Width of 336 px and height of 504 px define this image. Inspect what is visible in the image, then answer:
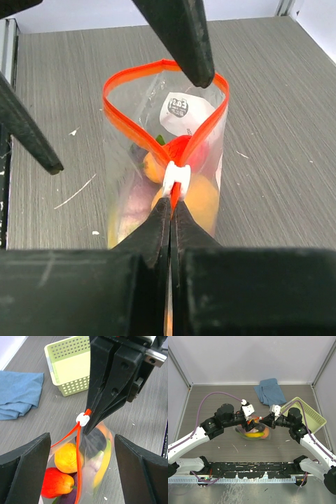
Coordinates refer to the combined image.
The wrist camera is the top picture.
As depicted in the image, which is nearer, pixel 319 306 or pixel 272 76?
pixel 319 306

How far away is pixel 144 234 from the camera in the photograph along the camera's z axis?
0.310 feet

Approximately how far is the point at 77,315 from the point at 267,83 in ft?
2.071

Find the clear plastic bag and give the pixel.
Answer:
[210,168]

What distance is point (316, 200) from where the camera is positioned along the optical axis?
0.430m

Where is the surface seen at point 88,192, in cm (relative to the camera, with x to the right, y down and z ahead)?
(-11.9, 3.7, 41.4)

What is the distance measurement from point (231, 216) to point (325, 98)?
0.365 m

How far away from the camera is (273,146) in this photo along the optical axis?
0.486 m

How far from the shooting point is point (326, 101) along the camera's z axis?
56.6 centimetres

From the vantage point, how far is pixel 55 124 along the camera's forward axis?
48.5 centimetres

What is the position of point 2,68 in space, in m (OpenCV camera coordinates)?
(-0.328, -0.198, 0.549)

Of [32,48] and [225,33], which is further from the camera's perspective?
[225,33]

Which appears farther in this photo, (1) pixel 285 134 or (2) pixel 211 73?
(1) pixel 285 134

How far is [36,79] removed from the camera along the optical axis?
1.790ft

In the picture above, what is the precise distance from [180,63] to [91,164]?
0.340 meters

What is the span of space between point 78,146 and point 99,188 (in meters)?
0.092

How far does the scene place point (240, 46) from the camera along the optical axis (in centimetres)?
65.7

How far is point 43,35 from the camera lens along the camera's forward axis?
24.96 inches
